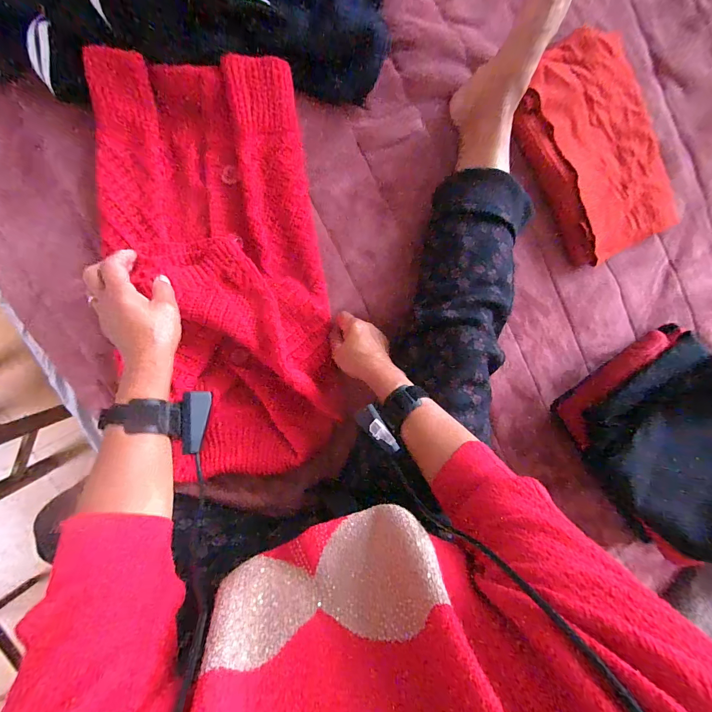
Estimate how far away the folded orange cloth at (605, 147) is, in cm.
53.1
